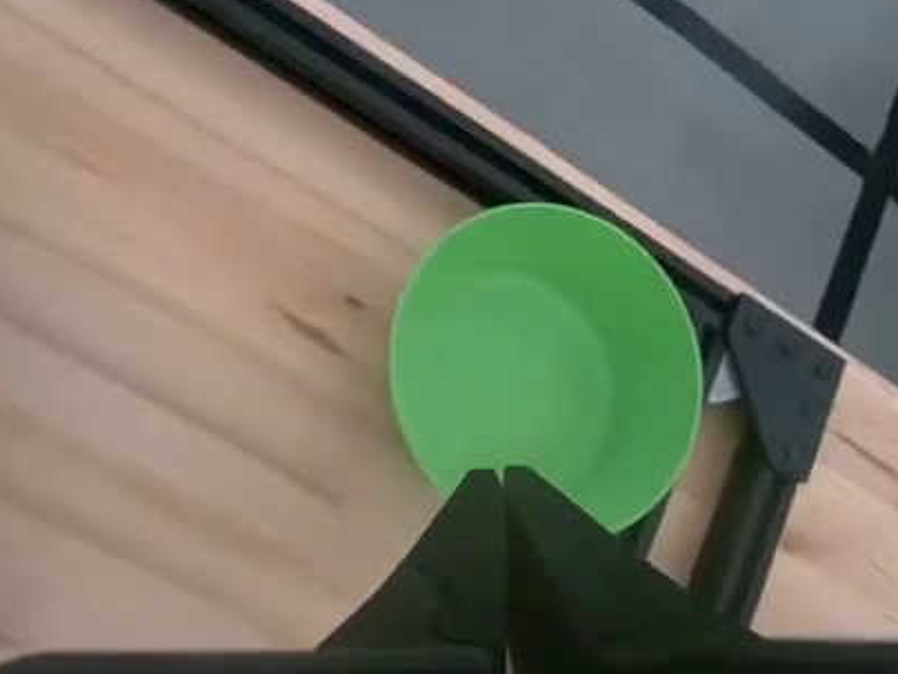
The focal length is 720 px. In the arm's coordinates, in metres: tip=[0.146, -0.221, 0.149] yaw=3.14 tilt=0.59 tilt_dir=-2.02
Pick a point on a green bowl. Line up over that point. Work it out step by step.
Green bowl: at (543, 350)
Going straight down, the gripper lands at: (339, 496)
Error right in the picture ≈ 0.082 m
Error up in the picture ≈ 0.058 m
Picture right, in the arm's axes = (cos(yaw), sin(yaw)) = (cos(3.14), sin(3.14)) = (-1.000, 0.002)
Picture up, in the arm's axes = (-sin(yaw), cos(yaw)) = (-0.002, -1.000)
Move = error right × picture right + error up × picture up = 0.082 × (-1.000, 0.002) + 0.058 × (-0.002, -1.000) = (-0.082, -0.058) m
Target = tip + move = (0.146, -0.221) + (-0.082, -0.058) = (0.064, -0.279) m
Length of the move = √((-0.082)² + (-0.058)²) = 0.100 m
Lined up before the move (within 0.02 m)? 0.100 ≥ 0.02, so no
